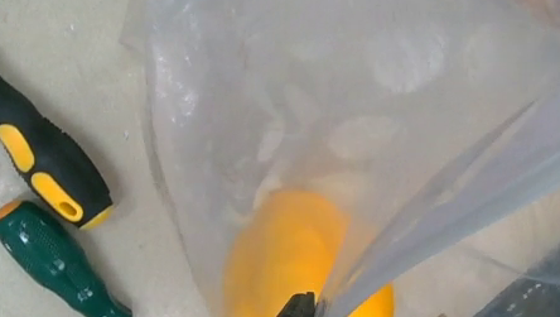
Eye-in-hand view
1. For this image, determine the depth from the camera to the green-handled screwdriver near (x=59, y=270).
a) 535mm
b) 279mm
b
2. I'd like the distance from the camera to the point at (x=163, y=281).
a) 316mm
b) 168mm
a
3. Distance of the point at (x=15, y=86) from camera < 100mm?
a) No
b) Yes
a
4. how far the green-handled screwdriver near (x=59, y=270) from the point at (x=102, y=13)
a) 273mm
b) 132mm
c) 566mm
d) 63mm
b
